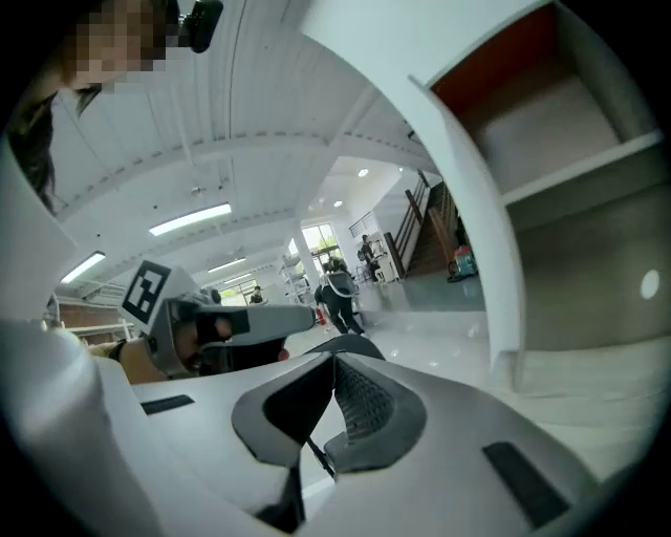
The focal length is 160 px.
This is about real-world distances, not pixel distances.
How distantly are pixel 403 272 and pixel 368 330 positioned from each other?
2.193 m

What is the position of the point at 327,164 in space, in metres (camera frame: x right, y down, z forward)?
(-0.115, -1.712, 2.211)

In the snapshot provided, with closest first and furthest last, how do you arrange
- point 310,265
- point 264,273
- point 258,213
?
point 258,213 < point 310,265 < point 264,273

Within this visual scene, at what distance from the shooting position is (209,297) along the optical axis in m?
0.148

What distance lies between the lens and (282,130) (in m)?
1.521

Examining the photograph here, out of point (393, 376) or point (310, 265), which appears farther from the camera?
point (310, 265)

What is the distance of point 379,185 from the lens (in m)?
4.519

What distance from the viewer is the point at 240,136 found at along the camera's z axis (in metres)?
1.336

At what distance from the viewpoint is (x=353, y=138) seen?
2.025 m

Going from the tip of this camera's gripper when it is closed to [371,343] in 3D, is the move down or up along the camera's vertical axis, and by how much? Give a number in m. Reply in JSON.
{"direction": "down", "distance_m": 0.264}

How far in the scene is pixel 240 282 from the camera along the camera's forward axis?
14.083 feet

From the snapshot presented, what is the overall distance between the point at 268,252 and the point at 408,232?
4294 millimetres

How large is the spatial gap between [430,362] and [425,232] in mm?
4251

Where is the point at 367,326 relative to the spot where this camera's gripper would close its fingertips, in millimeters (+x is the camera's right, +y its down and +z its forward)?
(601, 943, 2655)

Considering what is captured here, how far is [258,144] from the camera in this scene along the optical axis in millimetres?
1453

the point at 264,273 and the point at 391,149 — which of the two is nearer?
the point at 391,149

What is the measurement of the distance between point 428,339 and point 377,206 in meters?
3.851

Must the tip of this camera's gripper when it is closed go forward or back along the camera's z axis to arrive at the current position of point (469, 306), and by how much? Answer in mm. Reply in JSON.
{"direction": "forward", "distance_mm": 1195}

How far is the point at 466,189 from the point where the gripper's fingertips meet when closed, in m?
0.401

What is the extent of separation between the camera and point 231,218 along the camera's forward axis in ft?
9.219

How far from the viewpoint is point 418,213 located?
4805 millimetres

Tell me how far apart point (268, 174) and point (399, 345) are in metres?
3.105

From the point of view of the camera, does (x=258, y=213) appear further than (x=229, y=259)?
No

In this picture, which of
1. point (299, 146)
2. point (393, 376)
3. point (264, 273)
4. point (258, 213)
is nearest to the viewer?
point (393, 376)

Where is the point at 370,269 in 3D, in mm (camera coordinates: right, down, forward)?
(1111, -97, 4830)

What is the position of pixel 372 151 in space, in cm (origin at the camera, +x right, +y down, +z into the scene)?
(66.3, -211.7, 233.3)

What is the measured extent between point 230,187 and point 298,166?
1131 mm
